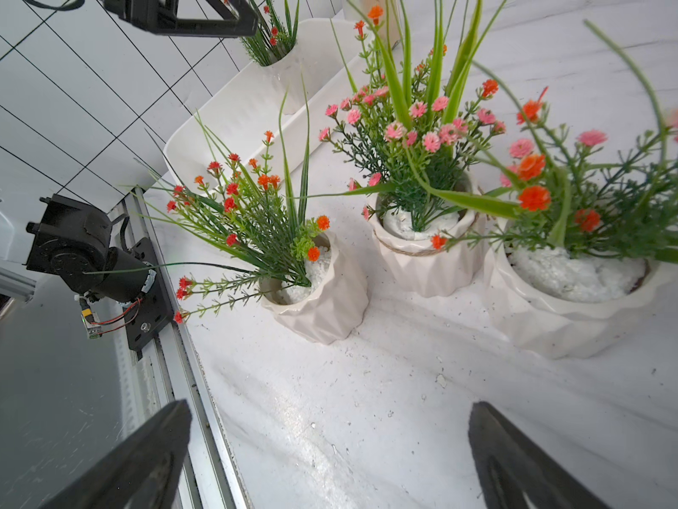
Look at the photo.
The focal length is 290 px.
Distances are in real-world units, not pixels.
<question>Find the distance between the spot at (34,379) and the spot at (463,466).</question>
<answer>24 inches</answer>
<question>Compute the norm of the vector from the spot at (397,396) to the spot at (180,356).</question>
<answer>11 inches</answer>
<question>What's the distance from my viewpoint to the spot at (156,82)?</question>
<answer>22 inches</answer>
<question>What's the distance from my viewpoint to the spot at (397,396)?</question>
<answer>9 inches</answer>
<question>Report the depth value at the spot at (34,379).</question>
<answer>17 inches</answer>
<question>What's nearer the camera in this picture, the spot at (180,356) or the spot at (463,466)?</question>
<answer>The spot at (463,466)</answer>
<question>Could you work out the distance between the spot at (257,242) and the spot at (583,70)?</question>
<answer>15 inches</answer>
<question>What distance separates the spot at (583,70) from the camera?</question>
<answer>13 inches</answer>
